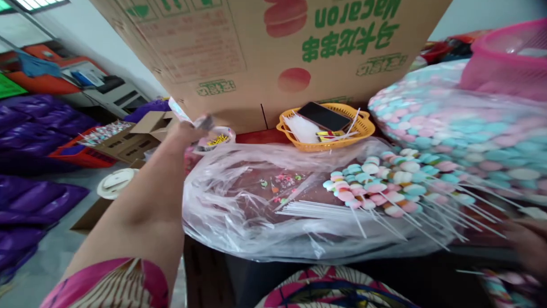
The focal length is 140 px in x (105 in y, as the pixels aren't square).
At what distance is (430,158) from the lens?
32.9cm

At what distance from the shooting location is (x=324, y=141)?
0.43 meters

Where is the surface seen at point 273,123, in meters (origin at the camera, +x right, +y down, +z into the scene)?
(0.000, -0.156, 0.549)

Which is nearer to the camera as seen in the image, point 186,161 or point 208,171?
point 208,171

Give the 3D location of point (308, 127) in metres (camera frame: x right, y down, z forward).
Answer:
(0.109, -0.112, 0.462)

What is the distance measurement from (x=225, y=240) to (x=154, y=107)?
7.019 feet

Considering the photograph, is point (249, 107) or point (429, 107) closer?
point (429, 107)

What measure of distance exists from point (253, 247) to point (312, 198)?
0.18 meters

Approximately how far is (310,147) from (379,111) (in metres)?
0.22

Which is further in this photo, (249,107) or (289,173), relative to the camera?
(249,107)

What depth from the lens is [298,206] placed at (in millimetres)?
322

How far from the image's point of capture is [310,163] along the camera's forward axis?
0.34 metres

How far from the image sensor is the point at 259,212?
32.6cm

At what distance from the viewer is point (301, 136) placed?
1.468 feet

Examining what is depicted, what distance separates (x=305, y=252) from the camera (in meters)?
0.26

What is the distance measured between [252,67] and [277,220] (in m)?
0.50

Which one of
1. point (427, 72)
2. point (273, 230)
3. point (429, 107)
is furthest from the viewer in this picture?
point (427, 72)

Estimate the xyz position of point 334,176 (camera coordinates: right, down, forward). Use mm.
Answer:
(148, 72, 352)

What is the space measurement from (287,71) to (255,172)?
385 mm

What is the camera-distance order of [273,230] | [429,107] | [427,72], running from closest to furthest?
[273,230] < [429,107] < [427,72]

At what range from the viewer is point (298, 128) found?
460 millimetres

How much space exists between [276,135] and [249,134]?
0.11m

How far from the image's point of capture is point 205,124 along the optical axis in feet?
1.29
